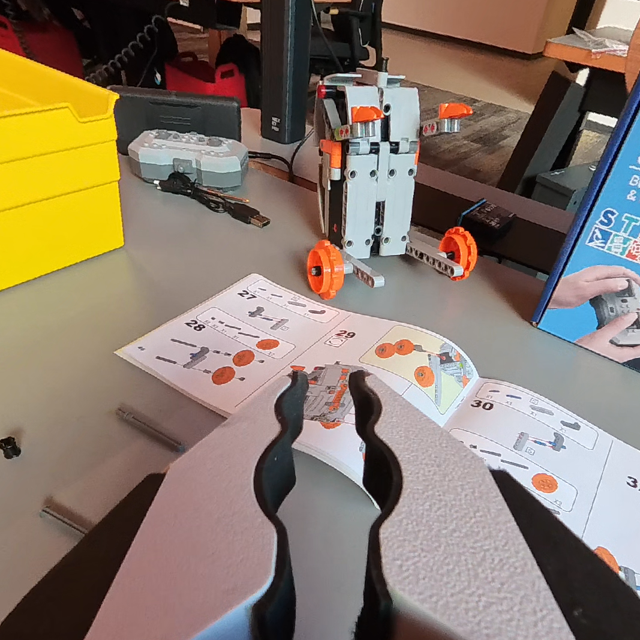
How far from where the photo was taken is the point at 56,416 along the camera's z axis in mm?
248

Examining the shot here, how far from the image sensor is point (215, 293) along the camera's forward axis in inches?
14.09

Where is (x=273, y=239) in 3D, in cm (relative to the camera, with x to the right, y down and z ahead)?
(-3.9, -6.3, 43.8)

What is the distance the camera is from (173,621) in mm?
61

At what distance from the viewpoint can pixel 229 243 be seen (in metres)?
0.424

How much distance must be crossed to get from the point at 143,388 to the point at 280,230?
22.4cm

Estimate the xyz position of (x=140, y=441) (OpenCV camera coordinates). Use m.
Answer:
(-0.090, 0.063, 0.238)

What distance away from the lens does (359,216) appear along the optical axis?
0.386 metres

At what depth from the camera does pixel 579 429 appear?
0.861 ft

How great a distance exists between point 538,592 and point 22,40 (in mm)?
3834

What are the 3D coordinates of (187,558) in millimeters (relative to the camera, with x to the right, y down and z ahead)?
(-21, 38, 71)

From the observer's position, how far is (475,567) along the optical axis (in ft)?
0.223

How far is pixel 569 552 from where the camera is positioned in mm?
70

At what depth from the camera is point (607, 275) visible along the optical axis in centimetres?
31.3
